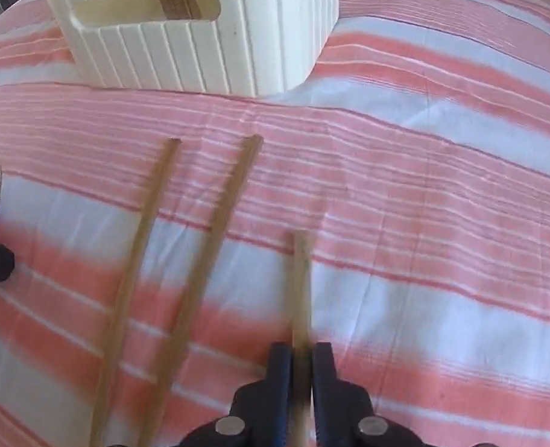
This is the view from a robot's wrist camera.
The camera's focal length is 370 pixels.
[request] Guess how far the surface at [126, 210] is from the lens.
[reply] 6.3 inches
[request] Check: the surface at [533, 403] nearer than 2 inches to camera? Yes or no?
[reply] No
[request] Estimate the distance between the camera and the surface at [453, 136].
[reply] 6.6 inches
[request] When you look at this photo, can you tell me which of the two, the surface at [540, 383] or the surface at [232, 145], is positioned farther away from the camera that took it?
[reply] The surface at [232, 145]
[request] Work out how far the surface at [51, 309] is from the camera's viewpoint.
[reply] 5.4 inches
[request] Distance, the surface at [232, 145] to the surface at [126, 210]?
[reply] 2.3 inches
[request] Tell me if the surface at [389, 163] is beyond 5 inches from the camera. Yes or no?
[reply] Yes
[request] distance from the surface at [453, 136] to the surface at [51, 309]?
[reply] 8.1 inches
